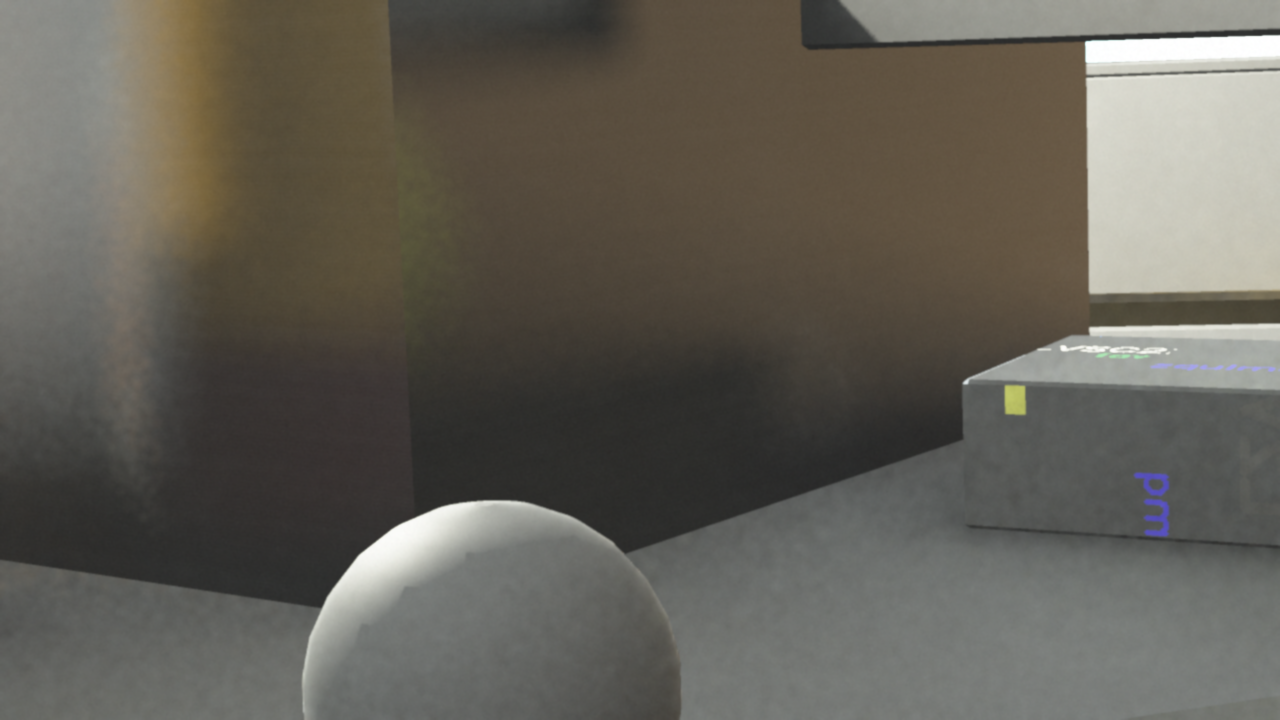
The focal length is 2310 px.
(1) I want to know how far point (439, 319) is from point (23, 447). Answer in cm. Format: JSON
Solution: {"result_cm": 10.2}
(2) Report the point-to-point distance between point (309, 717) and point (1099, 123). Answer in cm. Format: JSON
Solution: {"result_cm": 122.0}
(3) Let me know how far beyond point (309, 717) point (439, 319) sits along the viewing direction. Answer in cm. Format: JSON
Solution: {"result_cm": 12.9}
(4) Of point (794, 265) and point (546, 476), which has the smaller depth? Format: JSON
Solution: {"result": "point (546, 476)"}
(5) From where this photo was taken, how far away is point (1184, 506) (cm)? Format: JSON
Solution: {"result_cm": 41.7}
